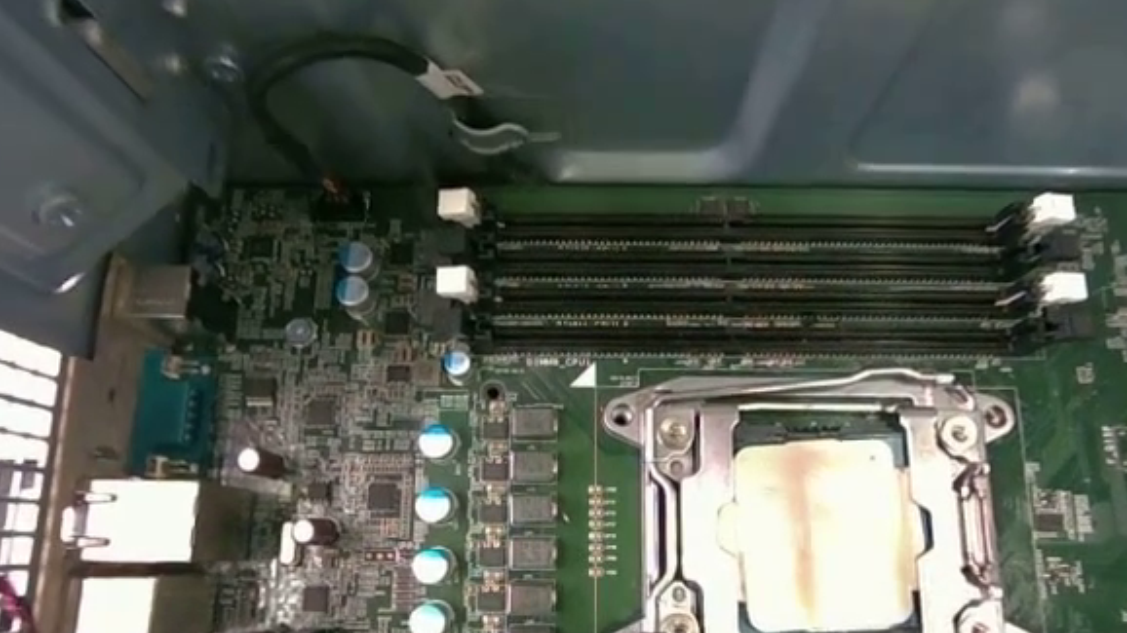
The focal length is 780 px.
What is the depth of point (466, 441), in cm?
19.1
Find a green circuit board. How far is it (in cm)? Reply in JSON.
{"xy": [556, 540], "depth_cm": 18.4}
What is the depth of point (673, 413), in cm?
18.8
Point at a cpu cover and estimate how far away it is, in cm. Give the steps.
Position in the image: (700, 501)
Edges: (645, 542), (994, 529)
Apparent size = sqrt((994 - 645)^2 + (542 - 529)^2) = 349 px
Real size ≈ 8.3 cm
Distance = focal length * real size / apparent size = 780 * 8.3 / 349 = 18.6 cm
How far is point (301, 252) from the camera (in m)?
0.20
